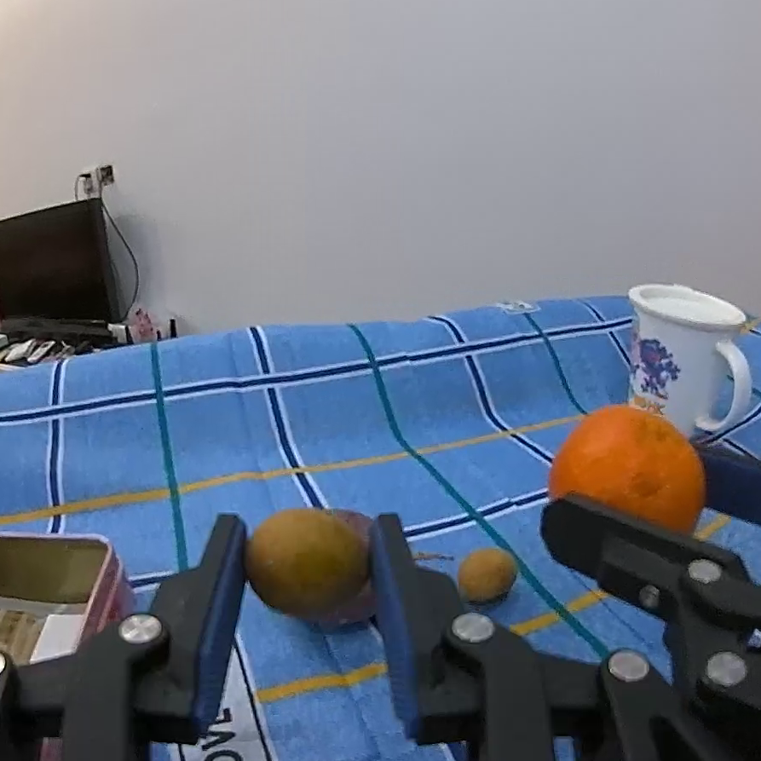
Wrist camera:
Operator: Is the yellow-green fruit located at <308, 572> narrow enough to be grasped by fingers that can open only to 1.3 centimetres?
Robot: no
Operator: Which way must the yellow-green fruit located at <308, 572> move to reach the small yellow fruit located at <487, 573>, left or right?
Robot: right
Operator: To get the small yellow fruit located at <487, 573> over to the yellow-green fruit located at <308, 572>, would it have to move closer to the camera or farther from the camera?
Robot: closer
